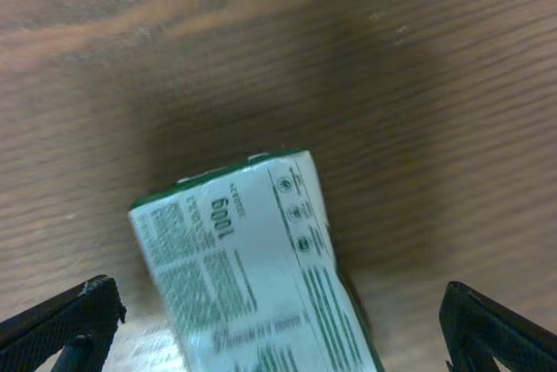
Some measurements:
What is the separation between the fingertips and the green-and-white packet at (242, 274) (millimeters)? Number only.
14
